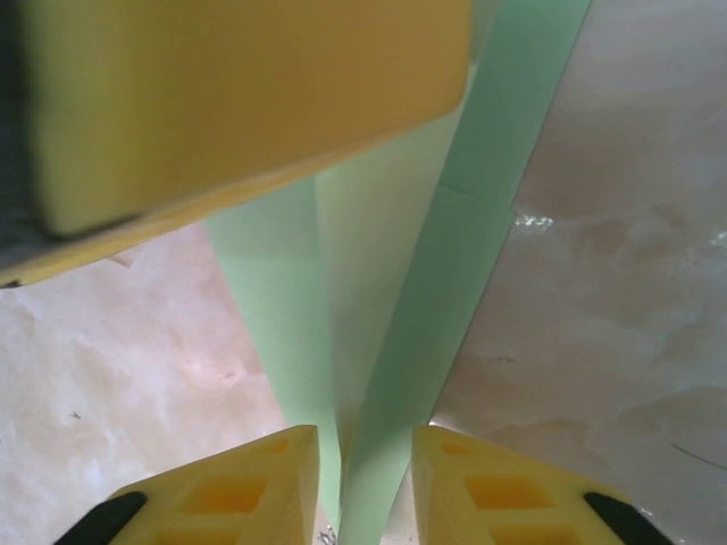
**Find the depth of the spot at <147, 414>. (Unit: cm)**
14.7 cm

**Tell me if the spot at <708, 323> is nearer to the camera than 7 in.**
Yes

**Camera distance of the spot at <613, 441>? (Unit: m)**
0.086 m

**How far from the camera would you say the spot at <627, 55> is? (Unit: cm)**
7.6 cm

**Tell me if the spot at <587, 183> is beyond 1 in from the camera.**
Yes

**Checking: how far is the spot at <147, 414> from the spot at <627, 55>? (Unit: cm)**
16.1 cm

